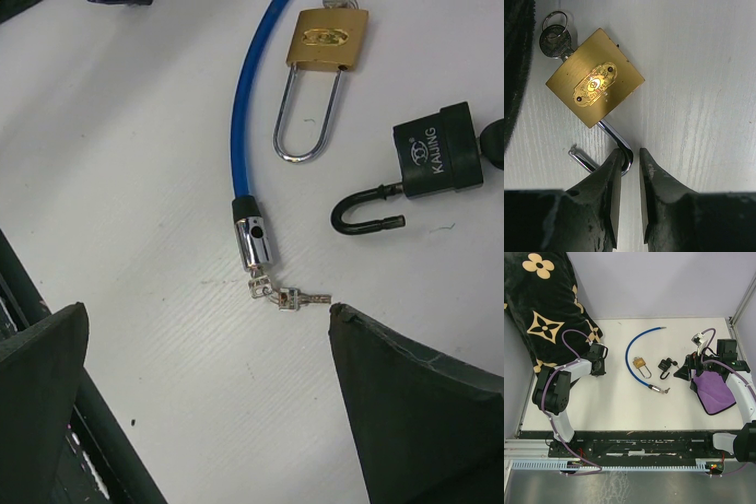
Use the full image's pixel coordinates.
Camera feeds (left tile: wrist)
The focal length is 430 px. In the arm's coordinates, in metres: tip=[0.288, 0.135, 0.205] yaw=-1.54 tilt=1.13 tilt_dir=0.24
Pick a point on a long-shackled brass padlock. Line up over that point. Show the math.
Long-shackled brass padlock: pixel (328, 37)
Spot straight below the gripper: (315, 330)
Offset right in the picture ~ 0.027 m
Offset up in the picture ~ 0.231 m
Picture right, in the arm's axes = (cos(yaw), sin(yaw)) = (cos(-1.54), sin(-1.54)) = (0.031, -1.000)
Picture up, in the arm's axes = (-sin(yaw), cos(yaw)) = (1.000, 0.031)
Move = offset right * picture right + offset up * picture up = 0.027 * (0.031, -1.000) + 0.231 * (1.000, 0.031) = (0.232, -0.020) m
Target = tip + move = (0.288, 0.135) + (0.232, -0.020) = (0.520, 0.115) m
Length of the move = sqrt(0.232**2 + (-0.020)**2) = 0.233 m
Lined up before the move (within 0.02 m)? 0.233 >= 0.02, so no
